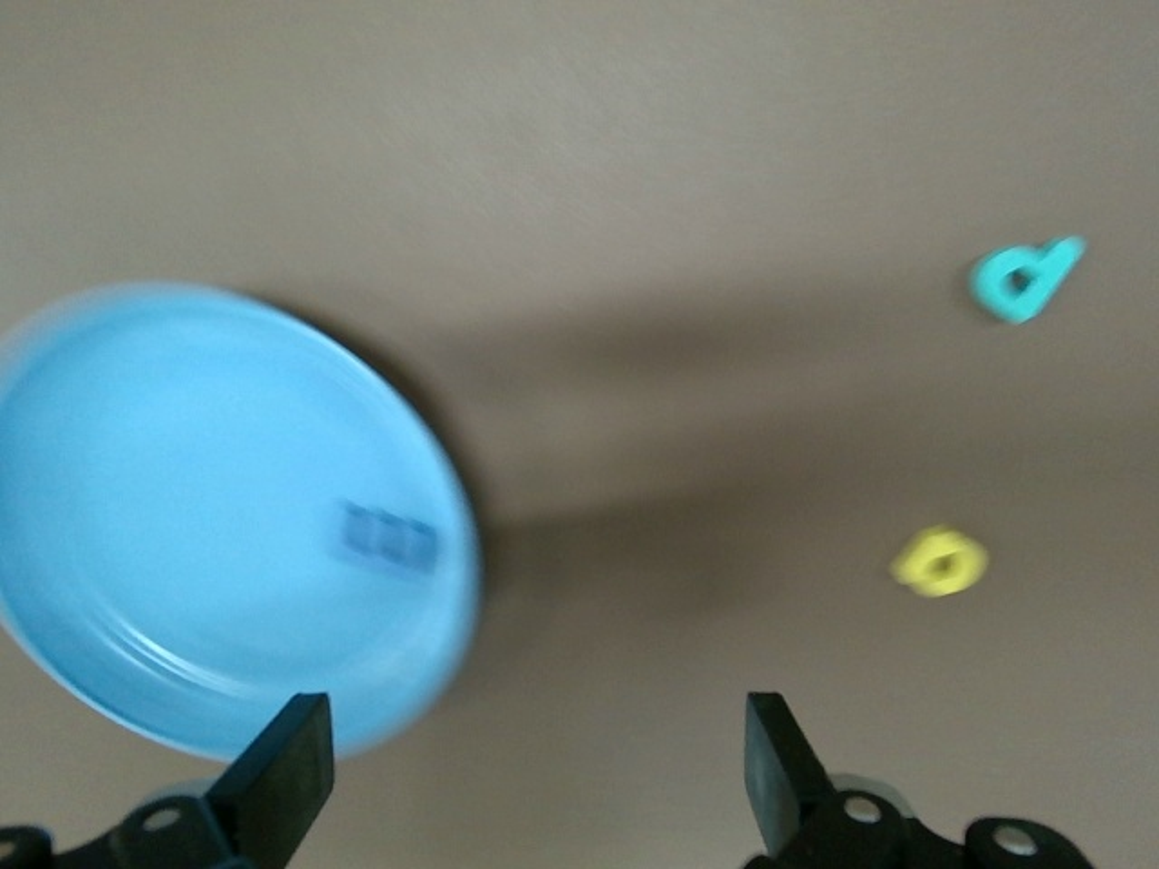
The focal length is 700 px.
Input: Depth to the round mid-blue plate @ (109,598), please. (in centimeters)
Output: 29.5 cm.
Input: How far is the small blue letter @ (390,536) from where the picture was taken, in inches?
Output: 11.0 in.
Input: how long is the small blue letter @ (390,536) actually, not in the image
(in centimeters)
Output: 4.1 cm.
